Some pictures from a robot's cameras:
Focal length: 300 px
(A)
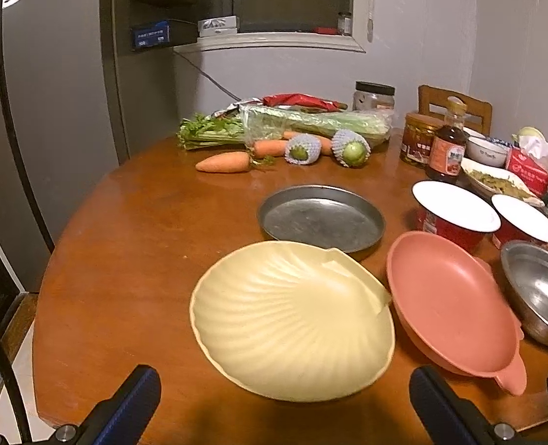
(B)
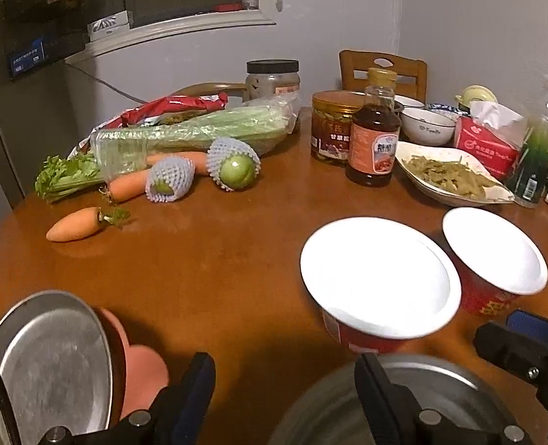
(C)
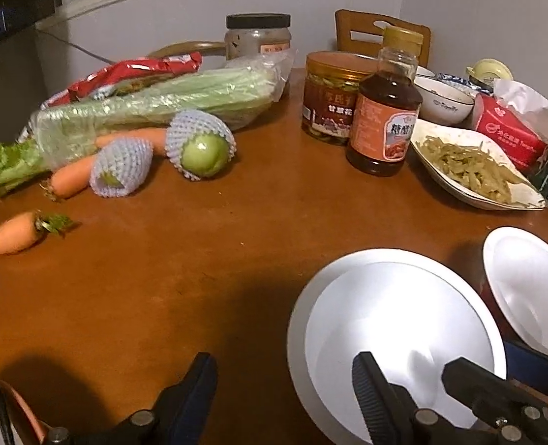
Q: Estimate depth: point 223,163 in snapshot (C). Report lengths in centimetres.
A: Approximately 27.3cm.
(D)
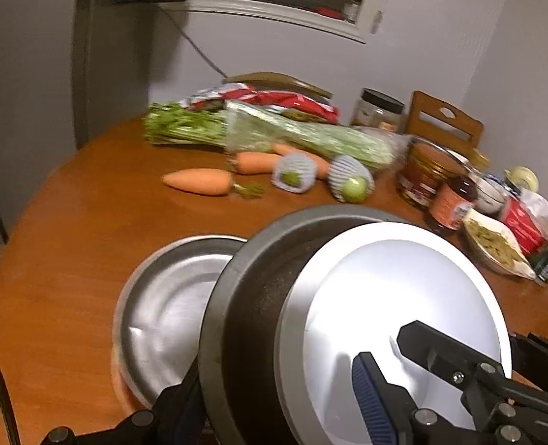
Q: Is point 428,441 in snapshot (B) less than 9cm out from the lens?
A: yes
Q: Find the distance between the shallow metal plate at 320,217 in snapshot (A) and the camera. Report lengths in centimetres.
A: 35.7cm.
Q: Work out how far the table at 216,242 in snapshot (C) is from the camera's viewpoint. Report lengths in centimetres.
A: It's roughly 22.7cm from the lens.
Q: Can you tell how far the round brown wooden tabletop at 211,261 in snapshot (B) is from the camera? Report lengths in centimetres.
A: 27.4cm.
